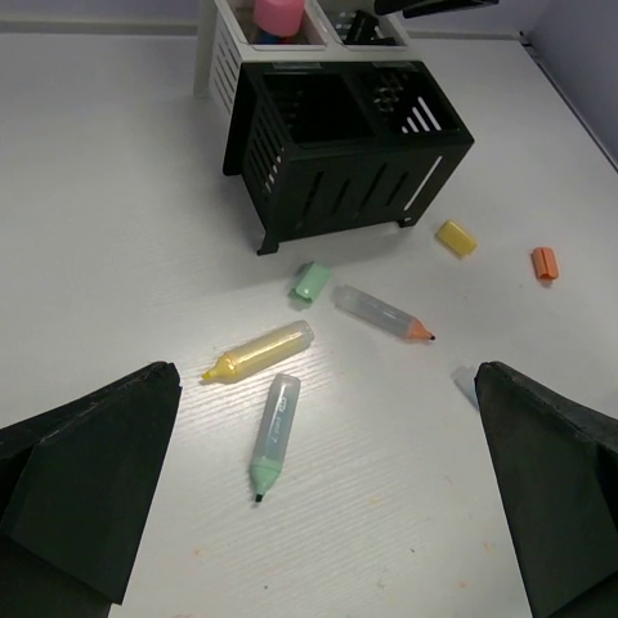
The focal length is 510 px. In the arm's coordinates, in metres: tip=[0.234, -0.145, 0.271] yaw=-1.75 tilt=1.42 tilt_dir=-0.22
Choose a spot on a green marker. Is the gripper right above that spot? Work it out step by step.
Green marker: at (281, 406)
Spot straight below the gripper: (226, 511)
Offset right in the image ≈ 0.032 m
Offset up in the image ≈ 0.080 m
Image right, in the arm's axes = (cos(yaw), sin(yaw)) = (cos(-1.75), sin(-1.75)) = (-0.178, -0.984)
Image up, in the arm's axes = (-sin(yaw), cos(yaw)) = (0.984, -0.178)
Move = offset right · image right + offset up · image up = 0.032 · (-0.178, -0.984) + 0.080 · (0.984, -0.178) = (0.073, -0.046) m
Target = tip + move = (0.234, -0.145) + (0.073, -0.046) = (0.307, -0.191) m
Length of the move = √(0.073² + (-0.046)²) = 0.086 m
Lined up (within 0.02 m)? 0.086 ≥ 0.02, so no
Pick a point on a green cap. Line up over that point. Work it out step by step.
Green cap: at (314, 277)
Spot straight below the gripper: (226, 511)
Offset right in the image ≈ 0.055 m
Offset up in the image ≈ 0.206 m
Image right, in the arm's axes = (cos(yaw), sin(yaw)) = (cos(-1.75), sin(-1.75)) = (-0.178, -0.984)
Image up, in the arm's axes = (-sin(yaw), cos(yaw)) = (0.984, -0.178)
Move = offset right · image right + offset up · image up = 0.055 · (-0.178, -0.984) + 0.206 · (0.984, -0.178) = (0.193, -0.091) m
Target = tip + move = (0.234, -0.145) + (0.193, -0.091) = (0.427, -0.236) m
Length of the move = √(0.193² + (-0.091)²) = 0.213 m
Lined up before moving (within 0.02 m)? 0.213 ≥ 0.02, so no
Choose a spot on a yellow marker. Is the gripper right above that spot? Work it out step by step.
Yellow marker: at (289, 340)
Spot straight below the gripper: (226, 511)
Offset right in the image ≈ 0.036 m
Offset up in the image ≈ 0.140 m
Image right, in the arm's axes = (cos(yaw), sin(yaw)) = (cos(-1.75), sin(-1.75)) = (-0.178, -0.984)
Image up, in the arm's axes = (-sin(yaw), cos(yaw)) = (0.984, -0.178)
Move = offset right · image right + offset up · image up = 0.036 · (-0.178, -0.984) + 0.140 · (0.984, -0.178) = (0.131, -0.060) m
Target = tip + move = (0.234, -0.145) + (0.131, -0.060) = (0.365, -0.205) m
Length of the move = √(0.131² + (-0.060)²) = 0.144 m
Lined up (within 0.02 m)? 0.144 ≥ 0.02, so no
